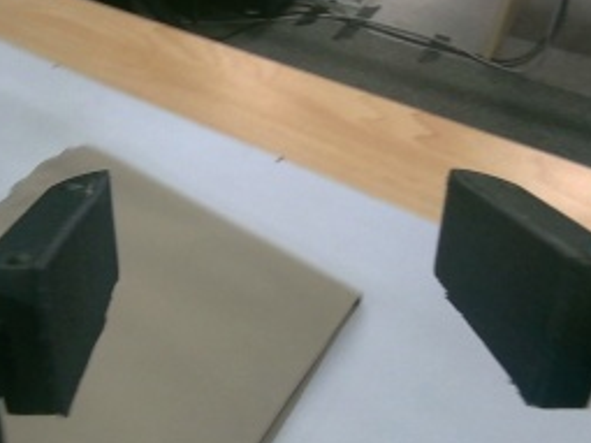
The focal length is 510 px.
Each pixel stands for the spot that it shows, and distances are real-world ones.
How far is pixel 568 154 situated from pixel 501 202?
4.396 feet

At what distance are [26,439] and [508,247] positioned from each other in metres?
0.209

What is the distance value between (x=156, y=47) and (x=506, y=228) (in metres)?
0.389

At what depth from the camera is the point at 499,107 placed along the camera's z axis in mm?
1376

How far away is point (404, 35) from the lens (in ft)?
5.171

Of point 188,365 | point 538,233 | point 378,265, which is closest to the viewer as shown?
point 538,233

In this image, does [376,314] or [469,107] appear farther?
[469,107]

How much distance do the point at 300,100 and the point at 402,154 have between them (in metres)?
0.086

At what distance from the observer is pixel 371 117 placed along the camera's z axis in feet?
1.170

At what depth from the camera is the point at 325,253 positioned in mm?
263

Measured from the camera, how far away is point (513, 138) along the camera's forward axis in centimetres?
130.7

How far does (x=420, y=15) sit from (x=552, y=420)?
1638 mm

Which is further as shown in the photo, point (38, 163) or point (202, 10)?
point (202, 10)

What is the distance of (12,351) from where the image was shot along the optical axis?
7.0 centimetres

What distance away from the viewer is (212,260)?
0.841ft

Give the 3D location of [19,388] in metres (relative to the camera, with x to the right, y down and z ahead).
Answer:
(-0.041, 0.025, 0.071)

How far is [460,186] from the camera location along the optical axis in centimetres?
9.9

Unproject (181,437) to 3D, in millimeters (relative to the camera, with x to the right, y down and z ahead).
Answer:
(-47, 89, 206)

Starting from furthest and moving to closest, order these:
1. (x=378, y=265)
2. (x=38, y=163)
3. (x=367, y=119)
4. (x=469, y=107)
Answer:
(x=469, y=107), (x=367, y=119), (x=38, y=163), (x=378, y=265)

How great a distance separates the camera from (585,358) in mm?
78

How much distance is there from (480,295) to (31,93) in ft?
1.158

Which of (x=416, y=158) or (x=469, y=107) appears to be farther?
(x=469, y=107)

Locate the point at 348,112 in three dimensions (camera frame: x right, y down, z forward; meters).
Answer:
(0.036, -0.077, 0.360)
